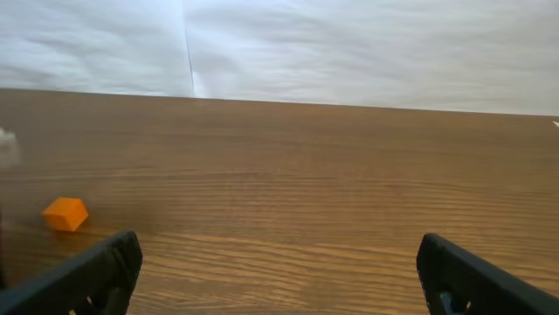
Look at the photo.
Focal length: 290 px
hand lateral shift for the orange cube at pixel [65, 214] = Left by 9.3 inches.
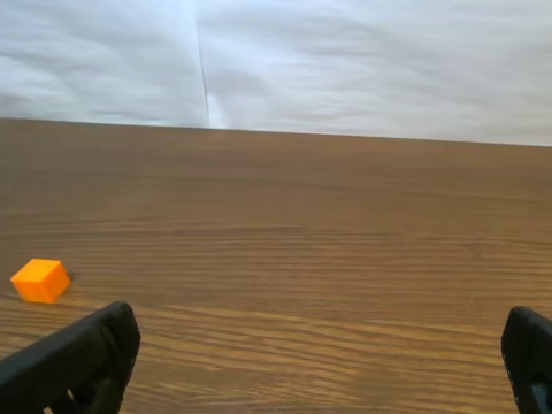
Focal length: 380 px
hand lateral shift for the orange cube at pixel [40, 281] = Left by 9.3 inches.
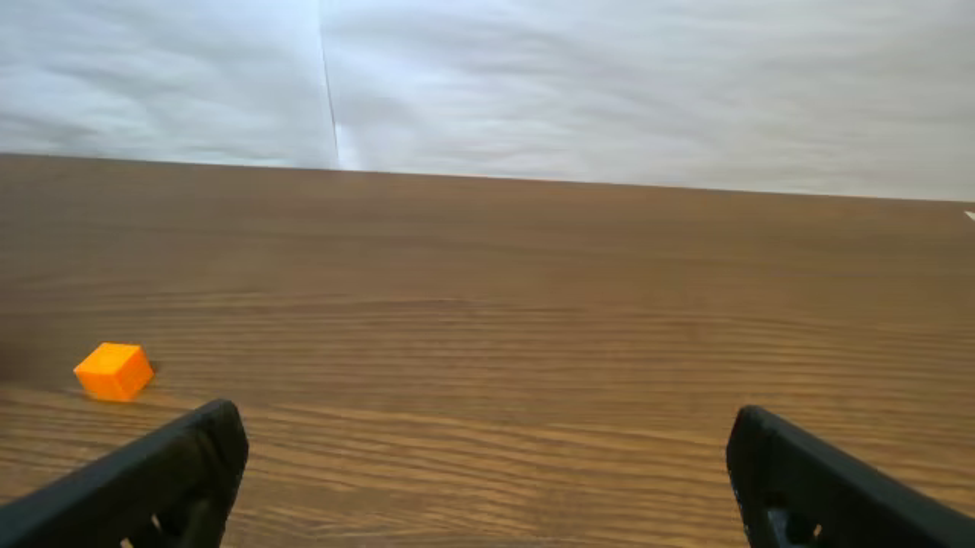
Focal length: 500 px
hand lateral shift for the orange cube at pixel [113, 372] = Left by 9.3 inches.
